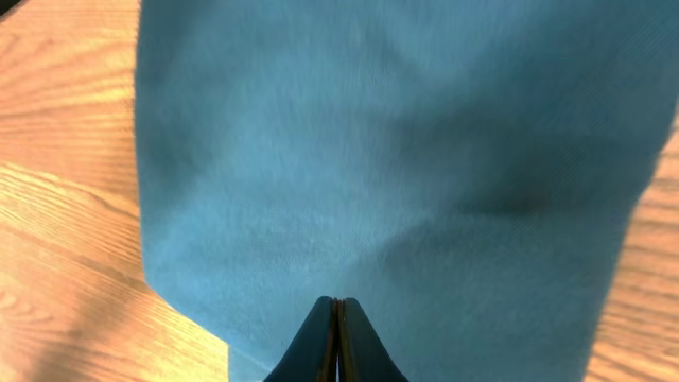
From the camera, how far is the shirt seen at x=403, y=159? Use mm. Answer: It's 165 mm away.
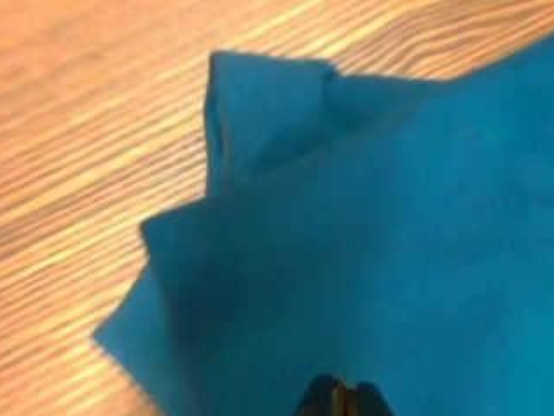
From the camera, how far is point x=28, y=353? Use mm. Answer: It's 212 mm away.
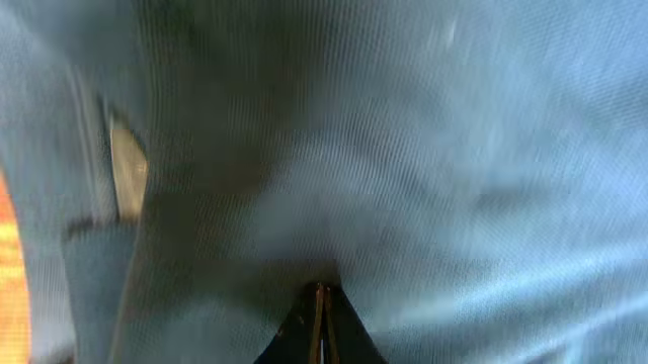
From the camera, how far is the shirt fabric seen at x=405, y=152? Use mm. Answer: It's 99 mm away.
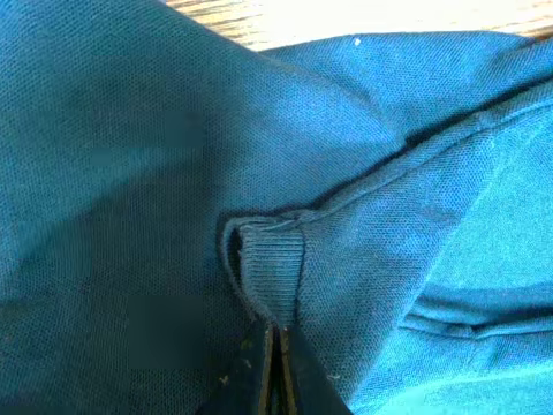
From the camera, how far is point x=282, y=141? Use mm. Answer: It's 155 mm away.
